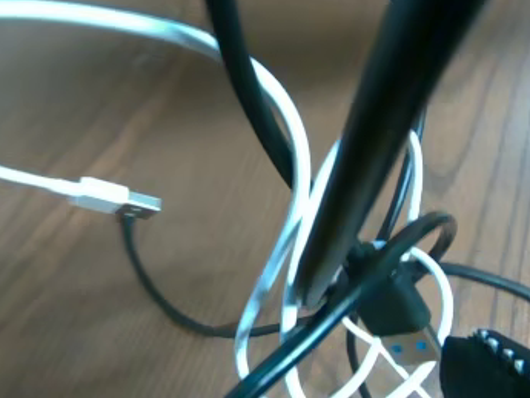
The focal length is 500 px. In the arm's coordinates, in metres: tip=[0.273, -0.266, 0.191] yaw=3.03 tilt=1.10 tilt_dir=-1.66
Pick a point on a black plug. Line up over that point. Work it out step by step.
Black plug: pixel (395, 315)
Going straight down, the gripper lands: below the picture
Gap right in the picture ≈ 0.060 m
Gap up in the picture ≈ 0.037 m
Picture right, in the arm's axes = (cos(yaw), sin(yaw)) = (cos(3.03), sin(3.03)) = (-0.994, 0.111)
Picture up, in the arm's axes = (-sin(yaw), cos(yaw)) = (-0.111, -0.994)
Move = gap right · picture right + gap up · picture up = 0.060 · (-0.994, 0.111) + 0.037 · (-0.111, -0.994) = (-0.064, -0.030) m
New position = tip + move = (0.273, -0.266) + (-0.064, -0.030) = (0.209, -0.296) m
Distance to move = √((-0.064)² + (-0.030)²) = 0.071 m
Lined up already (within 0.02 m)? 0.071 ≥ 0.02, so no
